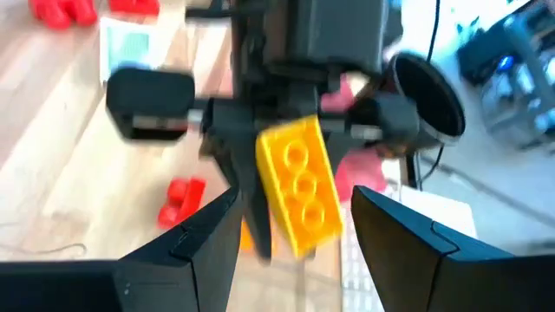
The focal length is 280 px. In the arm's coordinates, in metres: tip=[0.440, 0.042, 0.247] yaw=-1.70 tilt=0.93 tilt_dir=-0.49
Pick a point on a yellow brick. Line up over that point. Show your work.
Yellow brick: at (298, 181)
Where the gripper would land: (252, 231)
Offset right in the picture ≈ 0.011 m
Offset up in the picture ≈ 0.018 m
Picture right, in the arm's axes = (cos(yaw), sin(yaw)) = (cos(-1.70), sin(-1.70)) = (-0.129, -0.992)
Picture up, in the arm's axes = (-sin(yaw), cos(yaw)) = (0.992, -0.129)
Move = offset right × picture right + offset up × picture up = 0.011 × (-0.129, -0.992) + 0.018 × (0.992, -0.129) = (0.016, -0.013) m
Goal = tip + move = (0.440, 0.042) + (0.016, -0.013) = (0.456, 0.029) m
Length of the move = √(0.016² + (-0.013)²) = 0.021 m
Lined up before moving (within 0.02 m)? 0.021 ≥ 0.02, so no
